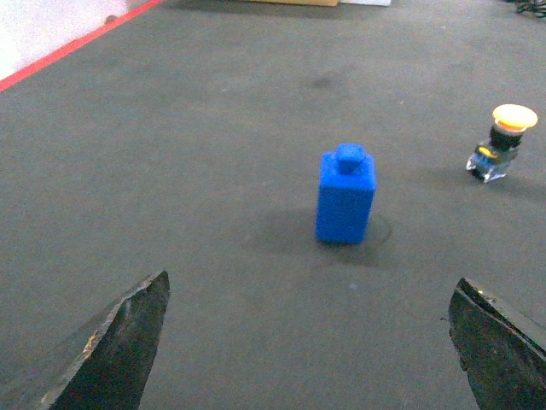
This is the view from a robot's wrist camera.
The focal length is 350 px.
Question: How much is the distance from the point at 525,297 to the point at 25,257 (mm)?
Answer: around 446 mm

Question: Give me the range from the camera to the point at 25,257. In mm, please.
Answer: around 321 mm

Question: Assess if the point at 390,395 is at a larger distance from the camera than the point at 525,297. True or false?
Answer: false

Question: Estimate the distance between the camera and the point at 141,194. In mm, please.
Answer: around 385 mm

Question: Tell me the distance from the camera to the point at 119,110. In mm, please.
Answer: around 530 mm

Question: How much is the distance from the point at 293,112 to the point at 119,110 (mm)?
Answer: around 267 mm

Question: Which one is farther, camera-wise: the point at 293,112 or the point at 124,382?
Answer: the point at 293,112

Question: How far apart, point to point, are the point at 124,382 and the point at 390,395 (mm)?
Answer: around 212 mm

